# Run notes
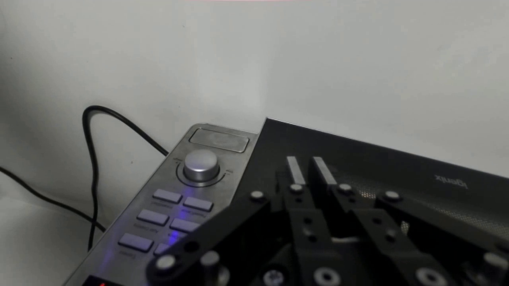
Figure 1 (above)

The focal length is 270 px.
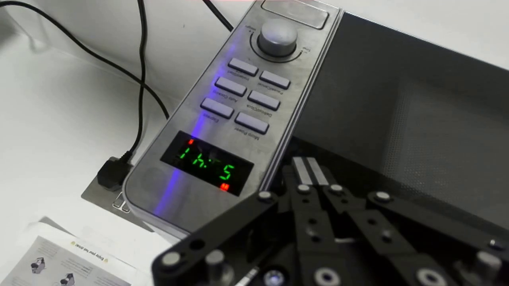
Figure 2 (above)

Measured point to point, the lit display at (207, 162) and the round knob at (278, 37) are 11.7 centimetres apart.
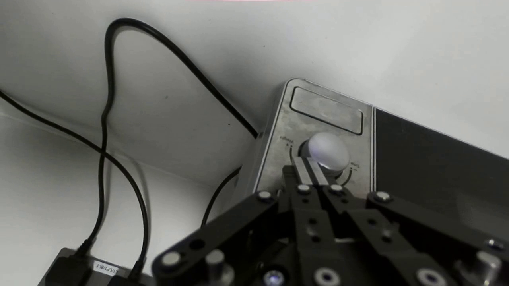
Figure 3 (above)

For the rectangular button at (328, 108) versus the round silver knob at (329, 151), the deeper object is the rectangular button.
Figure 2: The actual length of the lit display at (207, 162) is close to 5.5 centimetres.
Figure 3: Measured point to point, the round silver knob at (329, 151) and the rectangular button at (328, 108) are 5.1 centimetres apart.
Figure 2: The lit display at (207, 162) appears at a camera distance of 17.6 centimetres.
